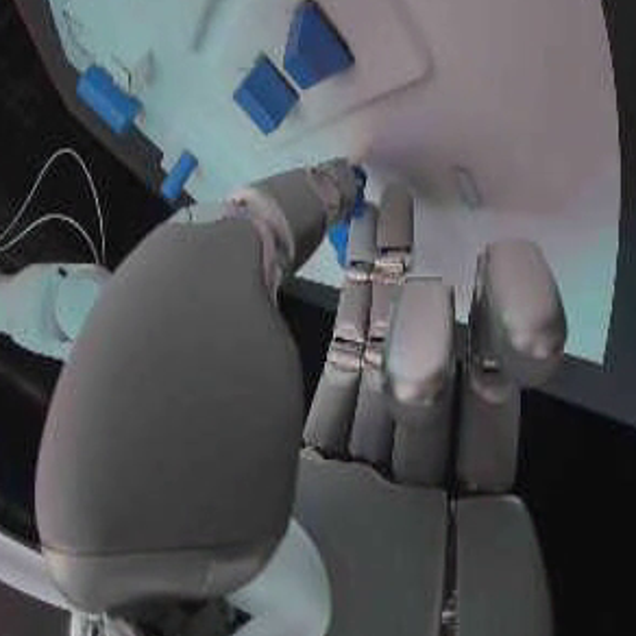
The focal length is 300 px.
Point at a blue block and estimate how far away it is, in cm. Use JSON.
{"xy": [316, 51], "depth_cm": 8.2}
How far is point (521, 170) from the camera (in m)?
0.086
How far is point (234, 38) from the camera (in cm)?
11.1
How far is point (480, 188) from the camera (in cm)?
10.6
